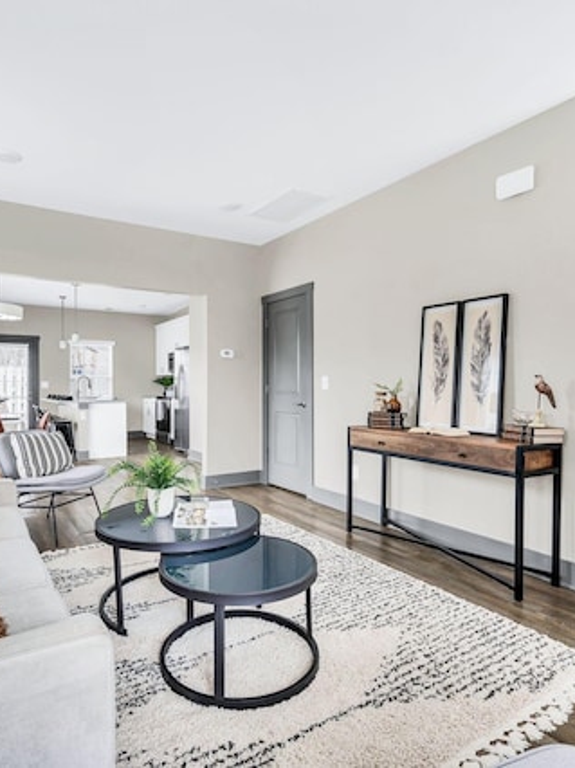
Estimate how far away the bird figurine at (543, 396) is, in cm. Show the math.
Edges: (542, 376), (541, 426)
Real size: about 28.9 cm
Apparent size = sqrt((542 - 541)^2 + (426 - 376)^2) = 50 px
Focal length: about 500 px
Depth = focal length * real size / apparent size = 500 * 28.9 / 50 = 289.0 cm
